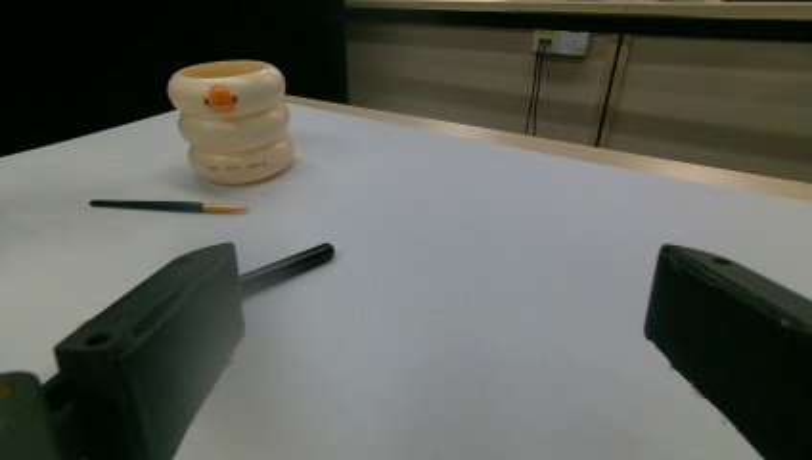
the cream ringed cup width, estimated: 9.8 centimeters
the black makeup brush distance to camera: 27.4 centimeters
spatial distance the cream ringed cup @ (230, 119) to the black makeup brush @ (290, 265): 16.6 centimeters
